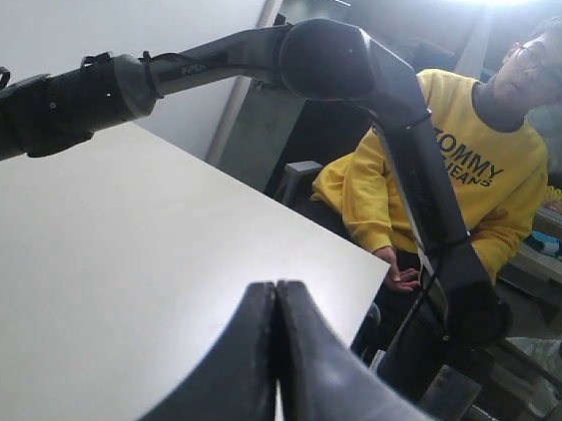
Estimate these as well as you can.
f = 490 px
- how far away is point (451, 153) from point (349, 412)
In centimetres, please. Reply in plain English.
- 121.6 centimetres
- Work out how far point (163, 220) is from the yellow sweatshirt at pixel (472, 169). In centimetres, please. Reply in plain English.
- It's about 81.1 centimetres.
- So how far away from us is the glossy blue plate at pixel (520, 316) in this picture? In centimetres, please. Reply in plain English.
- I can't find the glossy blue plate in this picture.
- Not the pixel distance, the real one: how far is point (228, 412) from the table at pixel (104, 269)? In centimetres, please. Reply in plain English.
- It comes to 52.4 centimetres.
